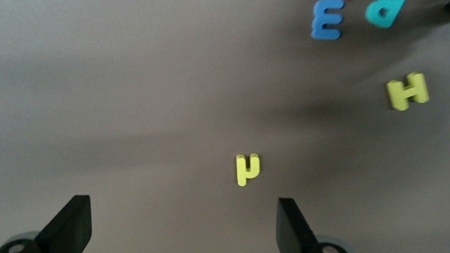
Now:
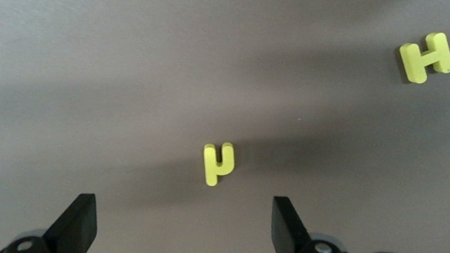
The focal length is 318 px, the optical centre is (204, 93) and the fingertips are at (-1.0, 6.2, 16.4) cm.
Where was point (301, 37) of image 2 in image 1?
[313, 76]
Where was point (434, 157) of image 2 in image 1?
[414, 164]
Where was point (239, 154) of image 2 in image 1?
[263, 162]
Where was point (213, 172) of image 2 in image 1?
[243, 176]
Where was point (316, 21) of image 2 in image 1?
[325, 64]
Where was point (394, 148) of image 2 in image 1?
[383, 158]
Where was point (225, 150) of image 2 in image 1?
[252, 160]
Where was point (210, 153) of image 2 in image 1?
[241, 162]
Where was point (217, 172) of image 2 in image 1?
[246, 176]
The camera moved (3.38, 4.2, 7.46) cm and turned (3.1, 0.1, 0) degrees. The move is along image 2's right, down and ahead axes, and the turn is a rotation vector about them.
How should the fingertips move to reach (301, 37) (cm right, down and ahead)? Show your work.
In image 1: (313, 76)
Lens distortion: small
Without the rotation = (313, 76) rotated by (-3.1, -0.1, 0) degrees = (312, 93)
Parallax in y = 93 - 37 = 56 px
Pixels from centre = 93 - 93 = 0 px
Depth = (focal length * move down - pixels from centre * move ahead) / parallax = (318 * 4.2 - 0 * 7.46) / 56 = (1335.6 - 0) / 56 = 1335.6 / 56 = 23.8 cm
Right of the camera = (x - centre x) * depth / focal length = (301 - 204) * 23.8 / 318 = 7.3 cm
Down from the camera = (y - centre y) * depth / focal length = (37 - 93) * 23.8 / 318 = -4.2 cm
Offset = (right, down, depth) - fingertips = (7.3, -4.2, 23.8) - (-1.0, 6.2, 16.4) = (8.3, -10.4, 7.4) cm
Between the fingers? no
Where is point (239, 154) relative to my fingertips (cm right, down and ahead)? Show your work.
In image 1: (263, 162)
Lens distortion: small
Without the rotation = (263, 162) rotated by (-3.1, -0.1, 0) degrees = (263, 180)
Parallax in y = 180 - 154 = 26 px
Pixels from centre = 180 - 93 = 87 px
Depth = (focal length * move down - pixels from centre * move ahead) / parallax = (318 * 4.2 - 87 * 7.46) / 26 = (1335.6 - 649.02) / 26 = 686.58 / 26 = 26.4 cm
Right of the camera = (x - centre x) * depth / focal length = (239 - 204) * 26.4 / 318 = 2.9 cm
Down from the camera = (y - centre y) * depth / focal length = (154 - 93) * 26.4 / 318 = 5.1 cm
Offset = (right, down, depth) - fingertips = (2.9, 5.1, 26.4) - (-1.0, 6.2, 16.4) = (3.9, -1.1, 10.0) cm
Between the fingers? no
